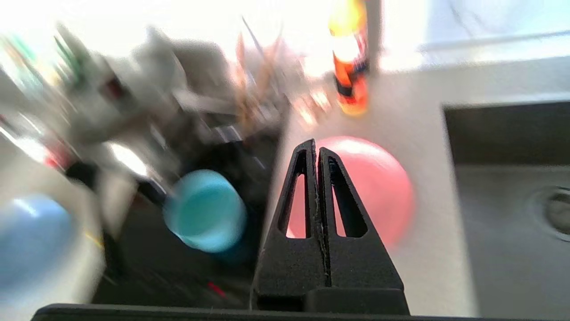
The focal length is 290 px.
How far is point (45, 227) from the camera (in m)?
0.551
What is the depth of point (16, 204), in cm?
58.5
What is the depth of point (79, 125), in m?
0.483
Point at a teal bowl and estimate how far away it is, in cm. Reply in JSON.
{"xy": [205, 211], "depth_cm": 48.7}
